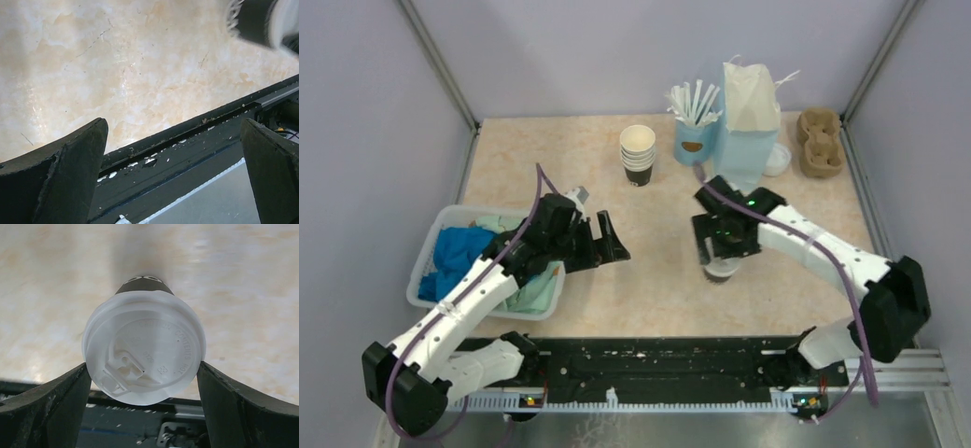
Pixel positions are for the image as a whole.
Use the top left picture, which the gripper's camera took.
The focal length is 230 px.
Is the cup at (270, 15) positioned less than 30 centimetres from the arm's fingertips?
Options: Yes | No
Yes
